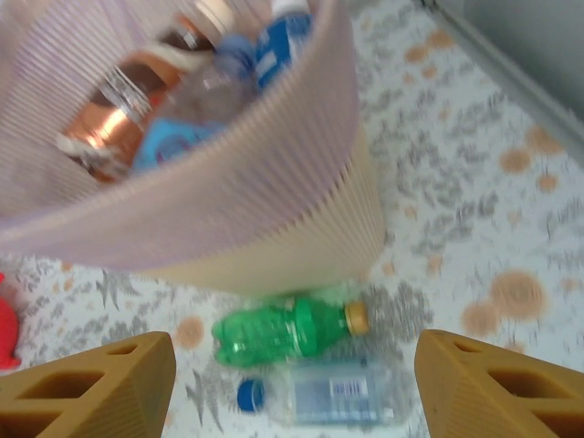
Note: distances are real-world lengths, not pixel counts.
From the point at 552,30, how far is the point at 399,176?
0.300m

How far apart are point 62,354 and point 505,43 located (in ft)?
2.650

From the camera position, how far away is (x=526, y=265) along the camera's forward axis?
0.342 meters

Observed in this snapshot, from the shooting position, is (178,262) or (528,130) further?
(528,130)

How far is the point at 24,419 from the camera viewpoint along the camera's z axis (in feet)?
0.192

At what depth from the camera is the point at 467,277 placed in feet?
1.171

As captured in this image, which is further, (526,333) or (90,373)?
(526,333)

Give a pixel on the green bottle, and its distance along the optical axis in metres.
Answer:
(287, 330), 0.343 metres

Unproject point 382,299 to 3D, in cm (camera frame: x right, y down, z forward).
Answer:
(9.5, 8.6, 37.9)

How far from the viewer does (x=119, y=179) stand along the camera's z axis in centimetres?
28.1

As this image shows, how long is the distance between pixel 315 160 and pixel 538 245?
0.288 metres

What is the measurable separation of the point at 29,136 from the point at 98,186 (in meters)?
0.062

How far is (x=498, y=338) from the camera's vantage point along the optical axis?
32.9 cm

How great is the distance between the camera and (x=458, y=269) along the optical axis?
36.3cm

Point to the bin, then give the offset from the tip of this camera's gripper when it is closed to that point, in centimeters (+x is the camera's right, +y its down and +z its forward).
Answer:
[255,210], offset (-2.0, -3.8, 9.5)

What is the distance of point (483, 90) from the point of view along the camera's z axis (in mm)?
424

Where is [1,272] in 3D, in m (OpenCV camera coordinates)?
(-0.521, 0.097, 0.636)

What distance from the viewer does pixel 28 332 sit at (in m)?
0.556

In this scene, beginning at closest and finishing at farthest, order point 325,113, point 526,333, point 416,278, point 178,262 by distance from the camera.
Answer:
point 325,113
point 178,262
point 526,333
point 416,278
